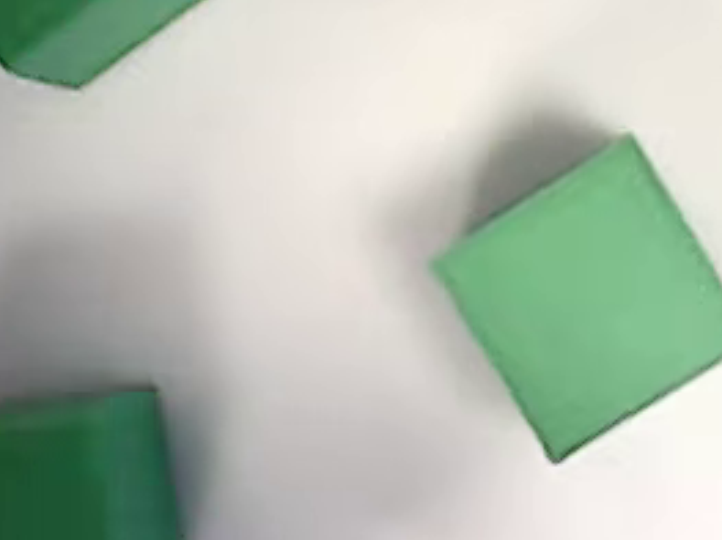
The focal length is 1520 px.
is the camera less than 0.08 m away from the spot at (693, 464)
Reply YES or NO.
NO
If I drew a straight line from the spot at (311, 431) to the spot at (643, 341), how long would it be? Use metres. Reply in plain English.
Close to 0.040 m.
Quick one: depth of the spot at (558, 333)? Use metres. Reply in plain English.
It's 0.132 m away.
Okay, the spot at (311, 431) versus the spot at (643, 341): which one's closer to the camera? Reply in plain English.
The nearer one is the spot at (643, 341).
